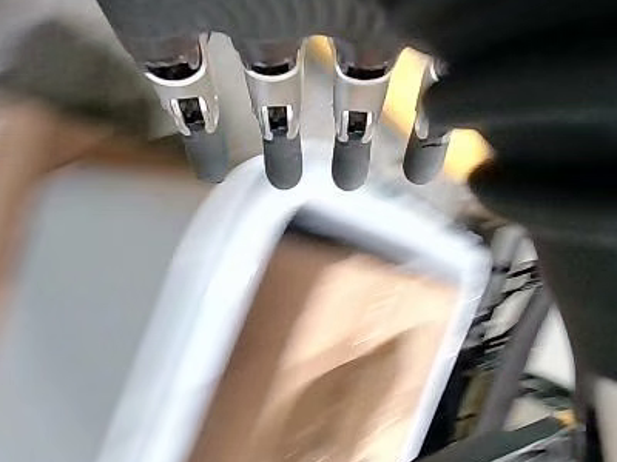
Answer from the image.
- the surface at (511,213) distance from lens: 6.1 centimetres.
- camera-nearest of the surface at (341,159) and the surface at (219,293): The surface at (341,159).
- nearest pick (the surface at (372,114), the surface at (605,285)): The surface at (605,285).
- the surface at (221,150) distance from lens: 16.5 centimetres.
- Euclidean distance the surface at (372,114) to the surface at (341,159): 3.1 centimetres.
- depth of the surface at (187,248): 20.4 centimetres.
